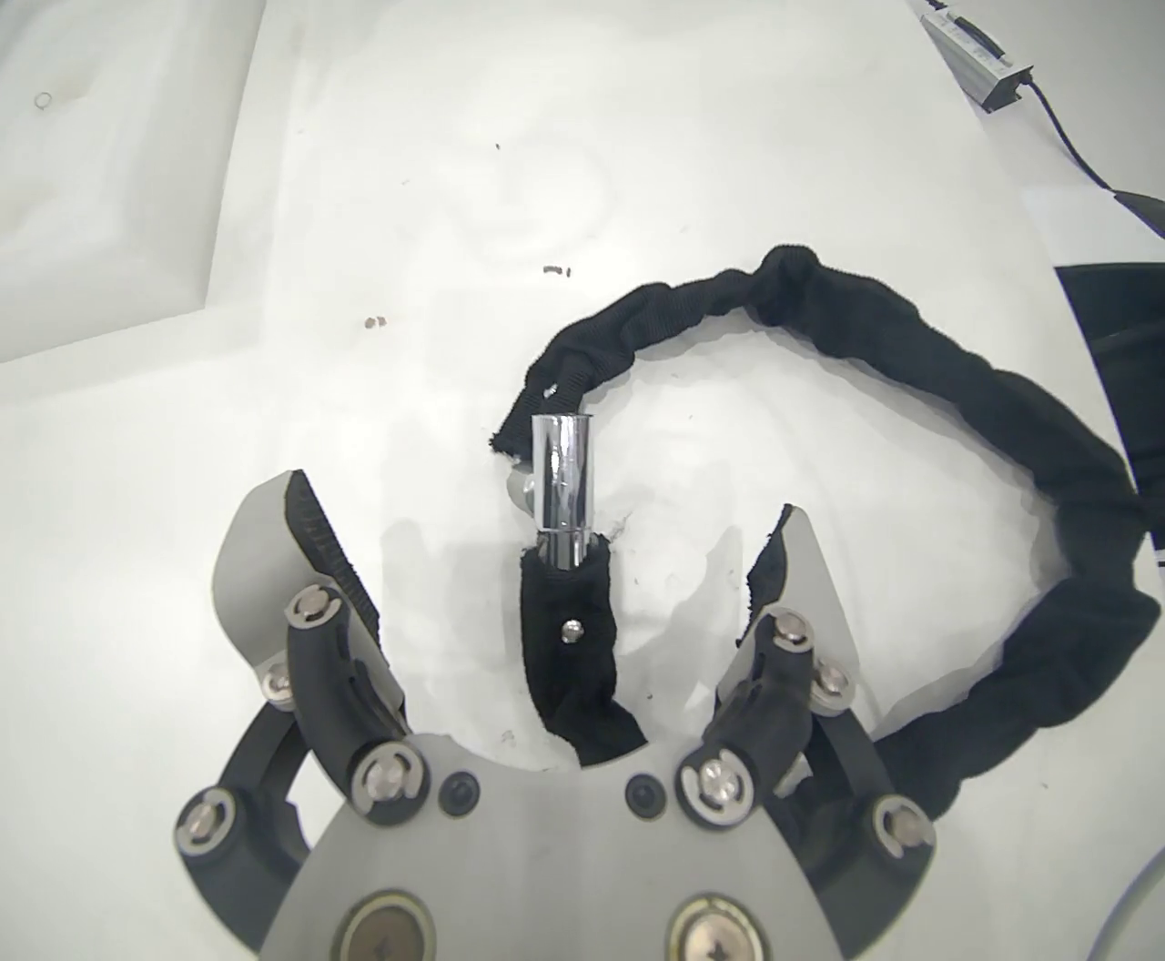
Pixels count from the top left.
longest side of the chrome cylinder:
1.7 in
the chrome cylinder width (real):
0.6 in
